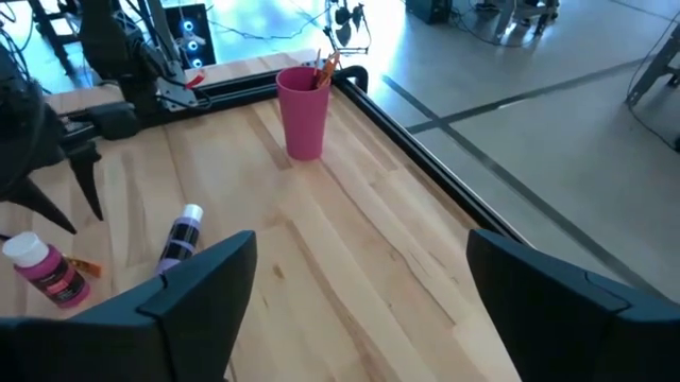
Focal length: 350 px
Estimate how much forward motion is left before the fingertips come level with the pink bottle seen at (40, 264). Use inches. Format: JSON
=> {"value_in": 7.2}
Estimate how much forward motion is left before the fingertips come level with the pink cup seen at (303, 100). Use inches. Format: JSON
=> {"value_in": 15.4}
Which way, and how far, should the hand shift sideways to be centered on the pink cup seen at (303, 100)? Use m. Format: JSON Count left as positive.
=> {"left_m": 0.060}
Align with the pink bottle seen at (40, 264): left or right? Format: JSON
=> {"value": "left"}
